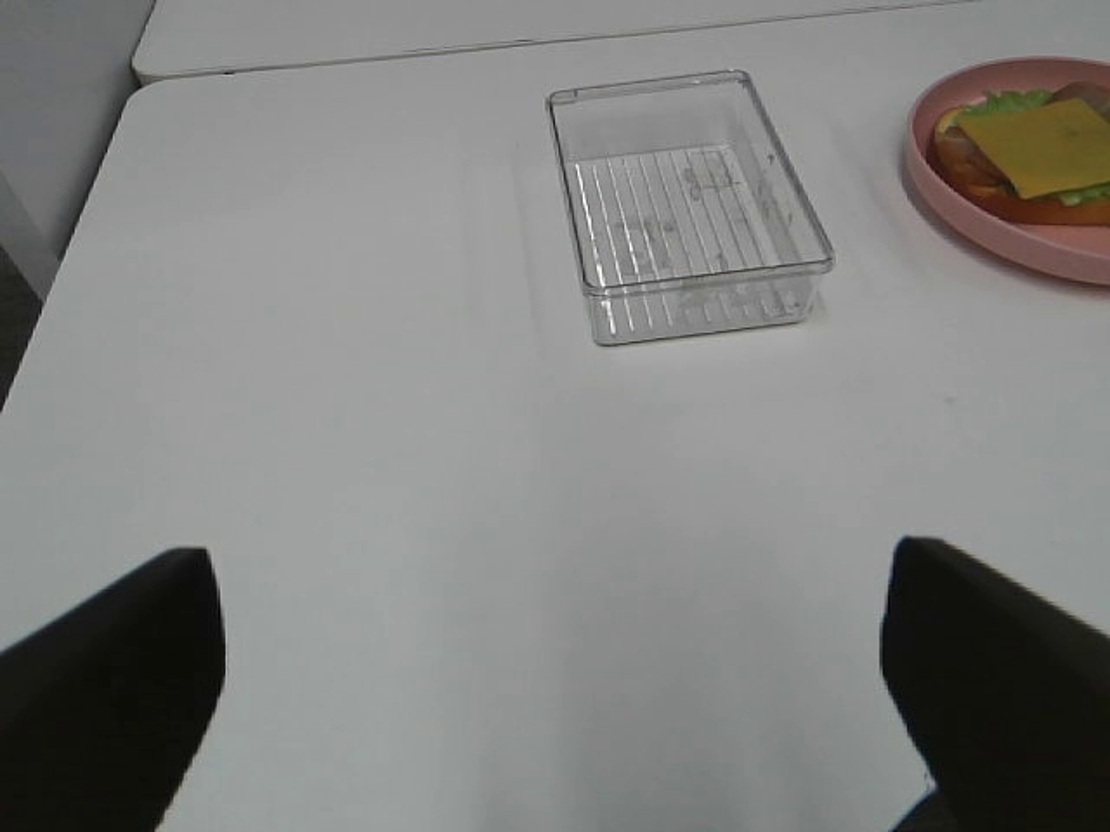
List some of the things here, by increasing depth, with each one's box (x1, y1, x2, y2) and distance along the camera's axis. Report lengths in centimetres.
- pink plate: [905, 57, 1110, 284], 47.1 cm
- sandwich: [931, 81, 1110, 225], 51.9 cm
- clear plastic basket: [548, 71, 832, 345], 55.2 cm

